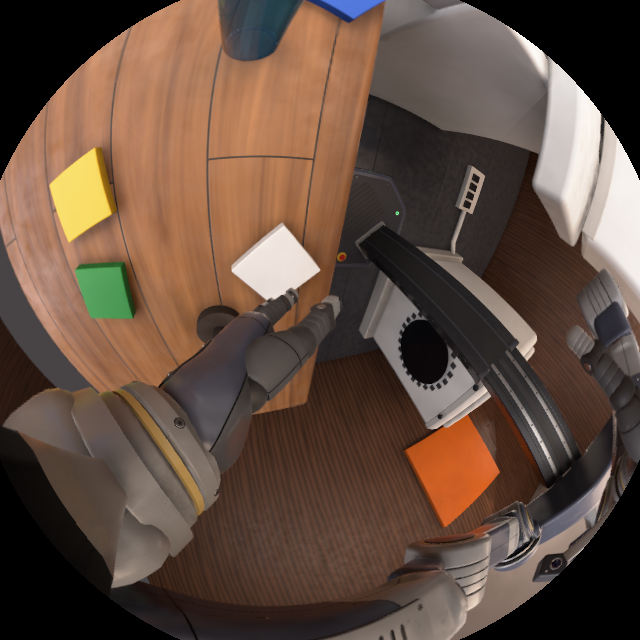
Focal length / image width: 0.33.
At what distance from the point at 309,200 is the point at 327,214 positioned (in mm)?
32

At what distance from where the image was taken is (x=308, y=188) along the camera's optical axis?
219 mm

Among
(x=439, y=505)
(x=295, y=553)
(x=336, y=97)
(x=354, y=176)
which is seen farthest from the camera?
(x=439, y=505)

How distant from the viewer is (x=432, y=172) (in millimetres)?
1006

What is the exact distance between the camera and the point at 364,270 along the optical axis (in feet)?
4.69

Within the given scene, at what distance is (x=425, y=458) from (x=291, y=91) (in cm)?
207.3

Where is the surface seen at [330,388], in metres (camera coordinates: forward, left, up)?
(1.861, -0.096, -0.629)

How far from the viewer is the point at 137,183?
133 mm

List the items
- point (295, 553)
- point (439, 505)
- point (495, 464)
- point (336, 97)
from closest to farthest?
1. point (336, 97)
2. point (295, 553)
3. point (439, 505)
4. point (495, 464)

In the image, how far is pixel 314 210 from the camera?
0.794ft

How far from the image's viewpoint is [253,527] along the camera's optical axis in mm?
889

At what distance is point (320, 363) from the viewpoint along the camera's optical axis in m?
2.05

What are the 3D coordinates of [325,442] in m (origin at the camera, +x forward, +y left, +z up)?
(1.479, -0.044, -0.974)

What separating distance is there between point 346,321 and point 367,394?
729mm

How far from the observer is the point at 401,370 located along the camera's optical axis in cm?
144.4

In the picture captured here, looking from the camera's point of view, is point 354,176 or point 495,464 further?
point 495,464

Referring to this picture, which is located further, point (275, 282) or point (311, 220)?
point (275, 282)

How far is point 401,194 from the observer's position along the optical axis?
108.3 centimetres

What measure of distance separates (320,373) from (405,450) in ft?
3.49

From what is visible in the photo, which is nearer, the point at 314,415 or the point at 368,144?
the point at 368,144

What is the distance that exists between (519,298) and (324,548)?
2.99 metres

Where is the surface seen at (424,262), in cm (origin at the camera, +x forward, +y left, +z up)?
(69.4, -38.7, 21.3)

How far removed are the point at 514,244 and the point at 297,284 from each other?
2.69 meters
